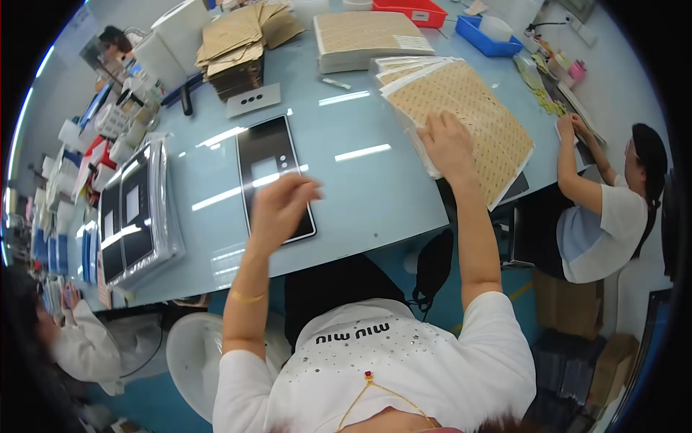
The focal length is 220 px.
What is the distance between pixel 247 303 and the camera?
294 millimetres

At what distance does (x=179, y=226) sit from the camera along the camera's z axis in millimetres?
391

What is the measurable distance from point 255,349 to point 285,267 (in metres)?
0.154

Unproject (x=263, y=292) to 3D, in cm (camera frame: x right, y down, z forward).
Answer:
(-12.0, 10.3, 31.7)

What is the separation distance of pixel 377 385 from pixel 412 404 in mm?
49

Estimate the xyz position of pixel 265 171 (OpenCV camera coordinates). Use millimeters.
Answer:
(-155, -110, 425)

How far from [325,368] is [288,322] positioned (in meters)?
0.378

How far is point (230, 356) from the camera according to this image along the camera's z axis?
25.6 centimetres

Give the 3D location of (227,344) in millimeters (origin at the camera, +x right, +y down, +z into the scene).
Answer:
(-189, 197, 293)

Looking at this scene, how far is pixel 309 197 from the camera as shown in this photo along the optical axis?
278 mm

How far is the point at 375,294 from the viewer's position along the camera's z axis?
0.603 meters

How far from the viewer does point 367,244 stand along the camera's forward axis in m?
0.390

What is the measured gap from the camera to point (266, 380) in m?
0.242

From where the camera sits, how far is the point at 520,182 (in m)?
0.437

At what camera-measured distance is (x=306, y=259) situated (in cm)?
38.4

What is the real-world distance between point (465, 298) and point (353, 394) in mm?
274
